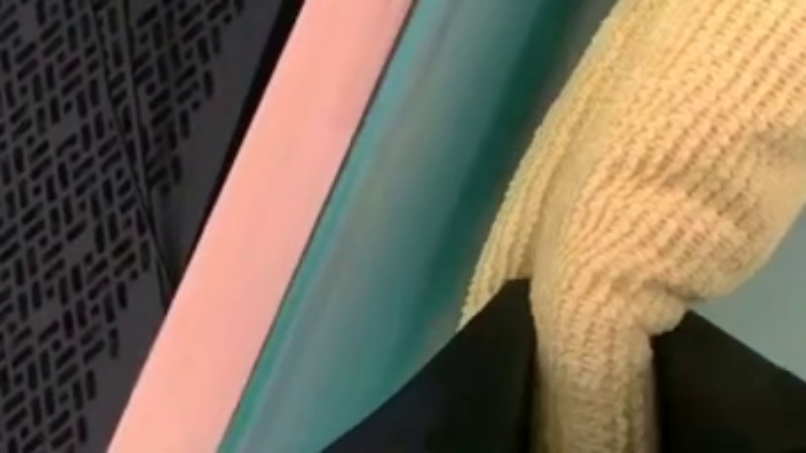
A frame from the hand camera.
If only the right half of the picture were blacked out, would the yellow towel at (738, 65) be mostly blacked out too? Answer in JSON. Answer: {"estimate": "yes"}
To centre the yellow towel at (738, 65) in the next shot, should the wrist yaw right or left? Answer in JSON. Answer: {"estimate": "right"}
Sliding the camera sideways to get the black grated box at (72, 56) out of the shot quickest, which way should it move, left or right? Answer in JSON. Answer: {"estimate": "right"}
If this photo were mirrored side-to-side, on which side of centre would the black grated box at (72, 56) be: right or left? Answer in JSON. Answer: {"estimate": "right"}
